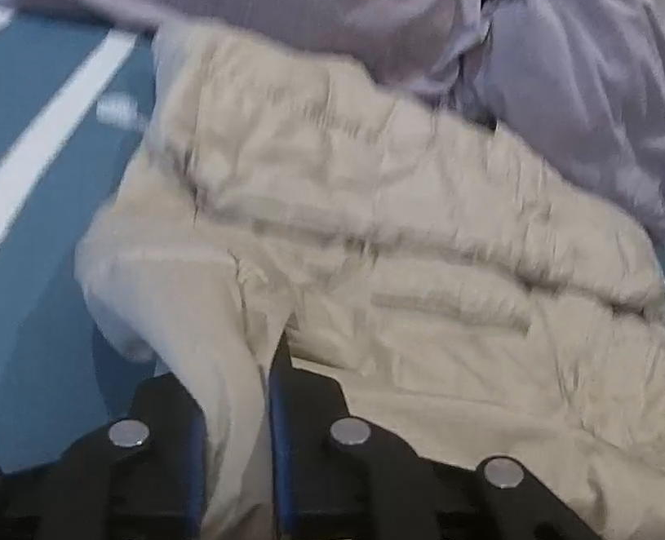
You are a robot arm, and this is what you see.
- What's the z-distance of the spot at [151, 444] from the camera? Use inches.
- 3.0 in
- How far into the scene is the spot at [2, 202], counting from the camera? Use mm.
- 244 mm
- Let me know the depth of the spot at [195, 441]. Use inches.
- 3.2 in
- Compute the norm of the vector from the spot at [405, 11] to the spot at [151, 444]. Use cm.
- 54.0 cm
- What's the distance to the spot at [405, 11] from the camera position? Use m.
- 0.500 m
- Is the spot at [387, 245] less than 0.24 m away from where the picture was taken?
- nope
